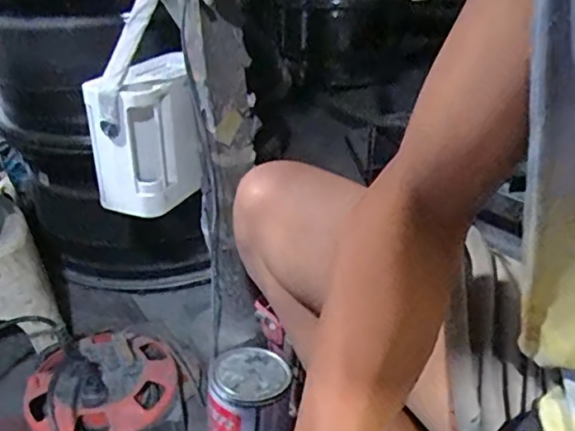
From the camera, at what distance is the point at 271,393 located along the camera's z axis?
2.264 feet

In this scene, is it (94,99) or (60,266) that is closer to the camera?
(94,99)

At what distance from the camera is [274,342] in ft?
2.590

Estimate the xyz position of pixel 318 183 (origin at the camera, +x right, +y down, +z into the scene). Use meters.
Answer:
(0.027, -0.029, 0.538)

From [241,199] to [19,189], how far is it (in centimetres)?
76.0

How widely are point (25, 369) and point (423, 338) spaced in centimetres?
72.3

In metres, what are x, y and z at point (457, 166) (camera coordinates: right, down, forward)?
(0.095, -0.027, 0.337)

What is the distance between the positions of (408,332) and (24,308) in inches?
24.98

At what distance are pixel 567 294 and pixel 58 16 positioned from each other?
0.723 metres

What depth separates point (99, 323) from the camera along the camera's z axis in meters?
0.991

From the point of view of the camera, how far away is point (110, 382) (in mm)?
742

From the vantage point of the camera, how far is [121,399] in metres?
0.727

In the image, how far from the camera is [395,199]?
0.373 meters

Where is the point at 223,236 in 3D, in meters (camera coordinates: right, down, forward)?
(-0.085, 0.029, 0.770)

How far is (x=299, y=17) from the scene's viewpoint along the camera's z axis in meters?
1.711

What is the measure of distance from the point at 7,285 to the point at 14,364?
0.537ft

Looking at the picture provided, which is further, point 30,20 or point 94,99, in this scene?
point 30,20

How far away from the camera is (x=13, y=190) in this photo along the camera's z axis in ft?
3.718

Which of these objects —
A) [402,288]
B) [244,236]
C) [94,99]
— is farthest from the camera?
[94,99]

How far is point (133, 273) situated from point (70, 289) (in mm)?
115

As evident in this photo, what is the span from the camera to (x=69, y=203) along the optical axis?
3.156ft

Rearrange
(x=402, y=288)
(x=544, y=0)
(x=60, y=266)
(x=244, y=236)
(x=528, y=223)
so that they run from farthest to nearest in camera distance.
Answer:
1. (x=60, y=266)
2. (x=244, y=236)
3. (x=402, y=288)
4. (x=528, y=223)
5. (x=544, y=0)

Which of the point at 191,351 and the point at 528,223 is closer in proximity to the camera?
the point at 528,223
